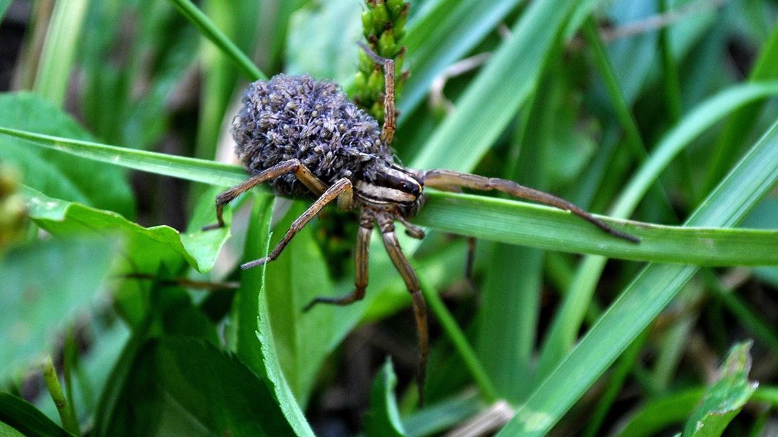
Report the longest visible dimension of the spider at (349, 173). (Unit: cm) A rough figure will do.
5 cm
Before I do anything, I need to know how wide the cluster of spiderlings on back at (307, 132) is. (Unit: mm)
14 mm
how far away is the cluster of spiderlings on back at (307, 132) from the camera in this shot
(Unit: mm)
106 mm
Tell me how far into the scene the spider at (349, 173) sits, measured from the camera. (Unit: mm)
110 mm
